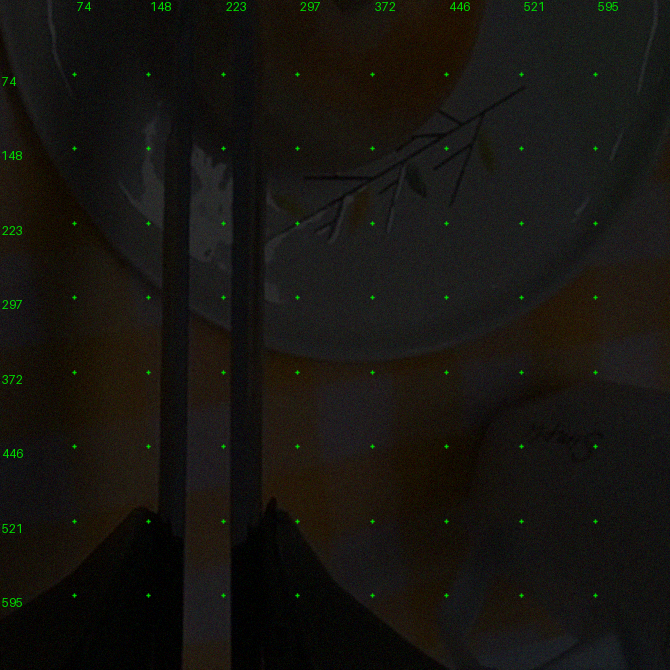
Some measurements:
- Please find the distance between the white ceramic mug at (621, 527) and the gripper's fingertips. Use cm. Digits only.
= 10.9
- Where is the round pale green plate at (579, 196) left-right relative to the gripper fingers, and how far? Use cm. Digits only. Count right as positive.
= +11.2
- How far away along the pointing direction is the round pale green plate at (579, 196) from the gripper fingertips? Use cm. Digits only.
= 14.3
